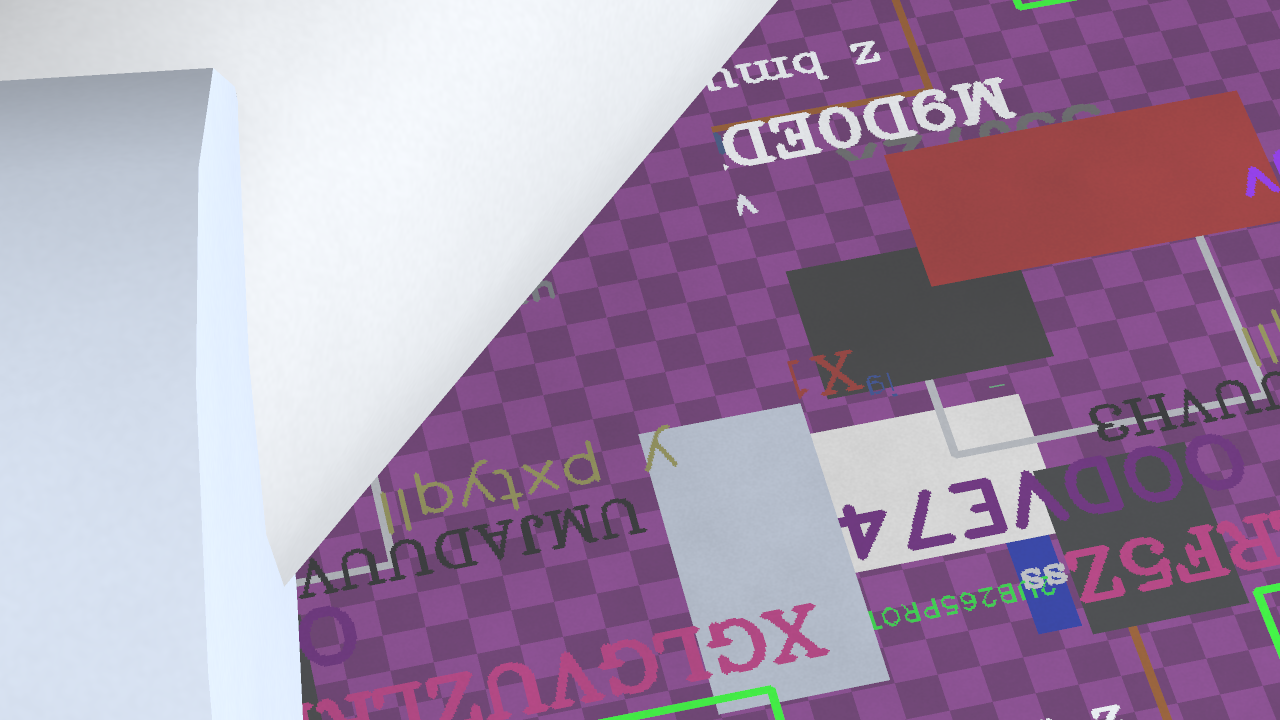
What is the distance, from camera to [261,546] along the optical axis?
0.299m

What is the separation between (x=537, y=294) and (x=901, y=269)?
85mm

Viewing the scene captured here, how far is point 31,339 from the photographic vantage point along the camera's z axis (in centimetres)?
25.5

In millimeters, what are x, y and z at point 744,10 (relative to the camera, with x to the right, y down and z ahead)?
(10, -35, 374)

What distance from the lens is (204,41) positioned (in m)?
0.306

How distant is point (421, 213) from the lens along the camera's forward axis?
318 mm

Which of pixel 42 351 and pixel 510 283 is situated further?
pixel 510 283

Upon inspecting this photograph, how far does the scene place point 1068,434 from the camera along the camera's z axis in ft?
2.757

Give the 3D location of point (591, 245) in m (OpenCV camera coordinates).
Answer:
(-0.011, -0.027, 0.879)

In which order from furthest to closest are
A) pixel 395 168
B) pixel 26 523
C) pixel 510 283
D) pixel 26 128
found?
pixel 510 283
pixel 395 168
pixel 26 128
pixel 26 523

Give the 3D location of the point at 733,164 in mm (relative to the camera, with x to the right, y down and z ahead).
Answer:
(22, -46, 894)

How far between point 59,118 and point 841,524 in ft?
1.840

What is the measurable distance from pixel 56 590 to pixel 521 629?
562 millimetres

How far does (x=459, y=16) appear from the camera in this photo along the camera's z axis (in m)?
0.325

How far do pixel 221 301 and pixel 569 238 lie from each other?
8.1 centimetres

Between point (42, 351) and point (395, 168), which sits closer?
point (42, 351)

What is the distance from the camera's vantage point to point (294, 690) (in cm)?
32.5

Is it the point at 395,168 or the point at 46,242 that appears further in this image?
the point at 395,168

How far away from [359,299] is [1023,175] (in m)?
0.590

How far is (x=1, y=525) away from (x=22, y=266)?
2.0 centimetres

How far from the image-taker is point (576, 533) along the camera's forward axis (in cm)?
82.6

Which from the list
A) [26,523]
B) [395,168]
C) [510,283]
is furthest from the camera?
[510,283]

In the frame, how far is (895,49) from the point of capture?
0.916m
